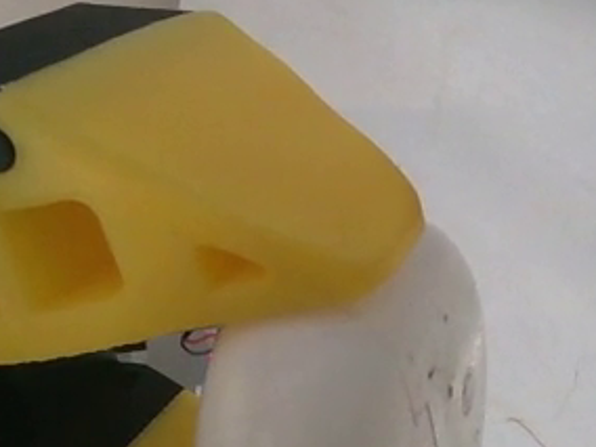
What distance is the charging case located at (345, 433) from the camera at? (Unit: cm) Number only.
7.4
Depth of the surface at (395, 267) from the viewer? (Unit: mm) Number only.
79
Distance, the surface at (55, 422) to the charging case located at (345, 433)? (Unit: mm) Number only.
84
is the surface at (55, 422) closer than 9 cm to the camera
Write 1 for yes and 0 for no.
0
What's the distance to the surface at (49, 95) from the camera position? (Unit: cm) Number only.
7.4
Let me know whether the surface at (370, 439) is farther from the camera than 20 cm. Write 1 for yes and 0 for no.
0
